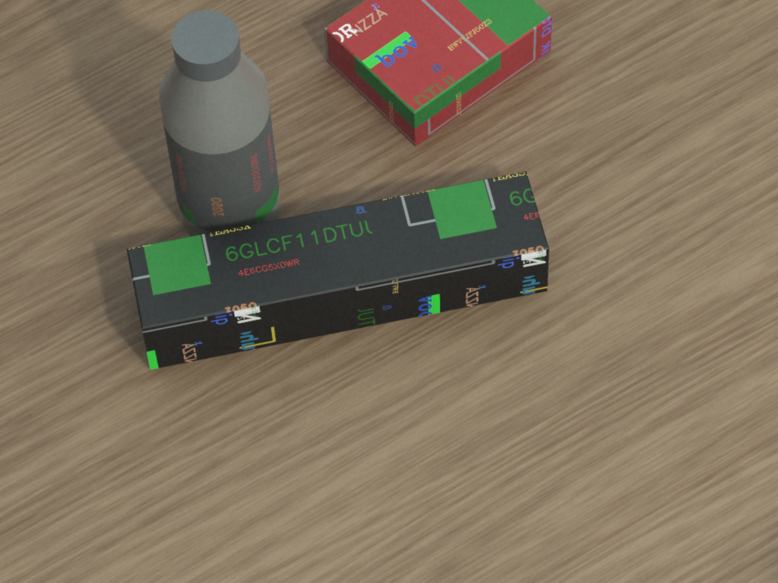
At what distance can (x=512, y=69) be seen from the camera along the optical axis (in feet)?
4.286

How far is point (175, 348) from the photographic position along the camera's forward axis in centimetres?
121.9

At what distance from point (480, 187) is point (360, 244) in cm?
6.5

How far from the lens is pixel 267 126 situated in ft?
3.960

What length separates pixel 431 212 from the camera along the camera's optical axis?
122.6cm

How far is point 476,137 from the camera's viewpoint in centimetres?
129.5

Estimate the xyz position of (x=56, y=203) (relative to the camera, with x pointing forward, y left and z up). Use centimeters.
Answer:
(128.2, 16.3, 4.3)

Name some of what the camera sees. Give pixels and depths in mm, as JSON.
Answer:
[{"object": "box", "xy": [434, 55], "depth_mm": 1286}]

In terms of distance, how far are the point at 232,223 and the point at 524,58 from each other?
0.177 metres

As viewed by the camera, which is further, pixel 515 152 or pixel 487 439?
pixel 515 152

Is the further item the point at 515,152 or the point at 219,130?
the point at 515,152

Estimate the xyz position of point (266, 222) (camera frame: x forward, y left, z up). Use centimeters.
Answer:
(122.6, 5.8, 3.3)

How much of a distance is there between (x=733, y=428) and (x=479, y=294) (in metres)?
0.135

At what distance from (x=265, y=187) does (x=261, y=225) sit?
2.2 cm

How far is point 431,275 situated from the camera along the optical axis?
121.2 centimetres

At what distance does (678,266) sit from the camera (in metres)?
1.253

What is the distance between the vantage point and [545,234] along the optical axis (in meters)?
1.265
